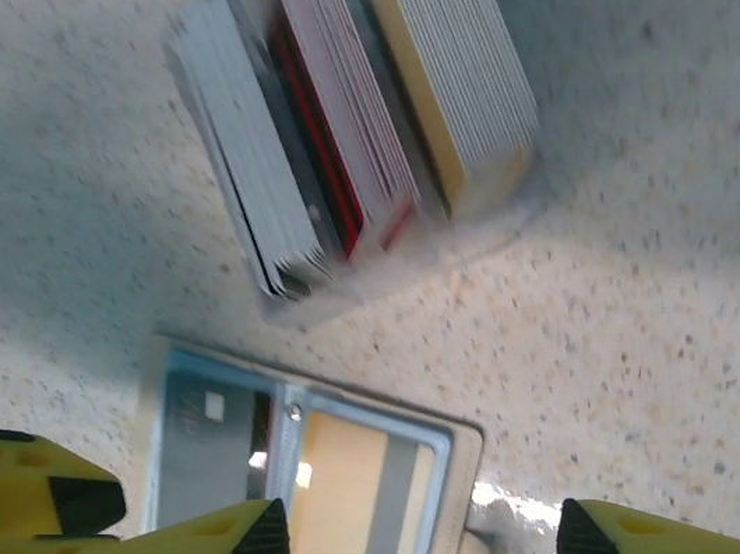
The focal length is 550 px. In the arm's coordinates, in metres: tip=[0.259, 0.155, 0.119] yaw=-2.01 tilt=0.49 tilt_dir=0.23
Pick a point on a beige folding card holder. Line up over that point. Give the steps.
Beige folding card holder: at (372, 472)
Spot straight below the gripper: (519, 393)
Error right in the picture ≈ -0.056 m
Error up in the picture ≈ -0.032 m
Picture right, in the arm's axes = (cos(yaw), sin(yaw)) = (cos(-2.01), sin(-2.01)) = (-0.425, -0.905)
Picture up, in the arm's axes = (-sin(yaw), cos(yaw)) = (0.905, -0.425)
Move = error right × picture right + error up × picture up = -0.056 × (-0.425, -0.905) + (-0.032) × (0.905, -0.425) = (-0.005, 0.064) m
New position = tip + move = (0.259, 0.155) + (-0.005, 0.064) = (0.254, 0.219) m
Distance to move = √((-0.005)² + 0.064²) = 0.064 m
Lined up before the move (within 0.02 m)? 0.064 ≥ 0.02, so no
